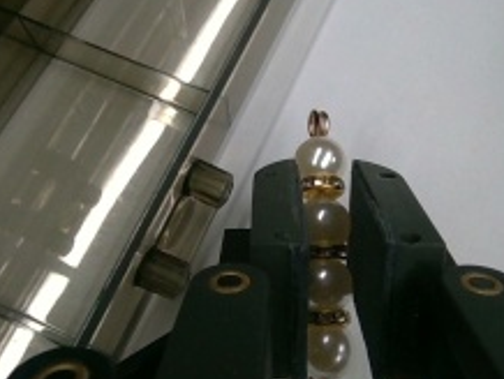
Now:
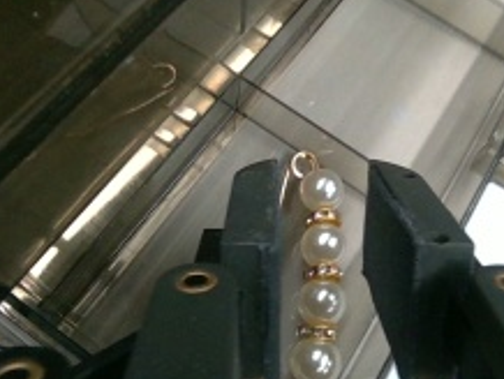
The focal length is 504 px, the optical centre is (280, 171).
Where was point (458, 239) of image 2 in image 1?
on the gripper
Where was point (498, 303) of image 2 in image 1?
on the gripper
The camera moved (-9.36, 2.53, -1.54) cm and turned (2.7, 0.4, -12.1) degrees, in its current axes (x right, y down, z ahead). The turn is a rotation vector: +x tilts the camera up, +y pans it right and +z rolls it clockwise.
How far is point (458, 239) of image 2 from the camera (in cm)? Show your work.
Match in image 1: it moves with the camera, so can't triangulate
Depth by eye ≈ 7.1 cm
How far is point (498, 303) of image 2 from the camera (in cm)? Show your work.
Match in image 1: it moves with the camera, so can't triangulate
Depth by eye ≈ 6.2 cm
